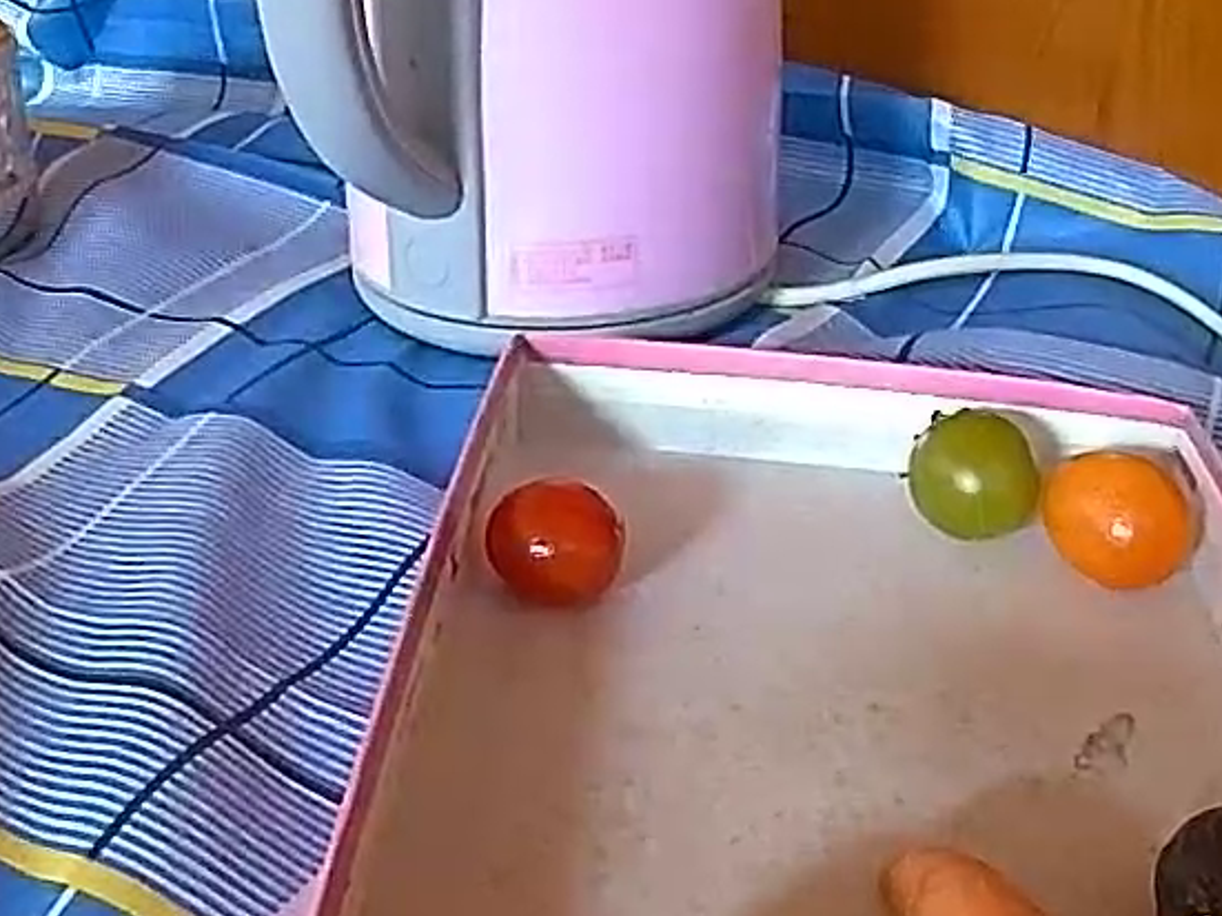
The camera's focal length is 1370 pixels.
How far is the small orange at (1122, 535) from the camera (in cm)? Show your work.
Physical span ≈ 3.4 cm
Edge pixels: (1122, 453), (1122, 591)
Span in the image = 591 - 453 = 138 px
Depth = focal length × physical span / span in the image = 1370 × 3.4 / 138 = 33.8 cm
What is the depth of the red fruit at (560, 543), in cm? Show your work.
Physical span ≈ 3.2 cm
Edge pixels: (482, 543), (626, 543)
Span in the image = 626 - 482 = 144 px
Depth = focal length × physical span / span in the image = 1370 × 3.2 / 144 = 30.4 cm
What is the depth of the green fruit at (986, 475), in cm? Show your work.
Physical span ≈ 3.4 cm
Edge pixels: (905, 475), (1041, 475)
Span in the image = 1041 - 905 = 136 px
Depth = focal length × physical span / span in the image = 1370 × 3.4 / 136 = 34.2 cm
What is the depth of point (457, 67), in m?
0.354
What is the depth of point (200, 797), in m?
0.251
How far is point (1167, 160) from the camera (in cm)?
51.1
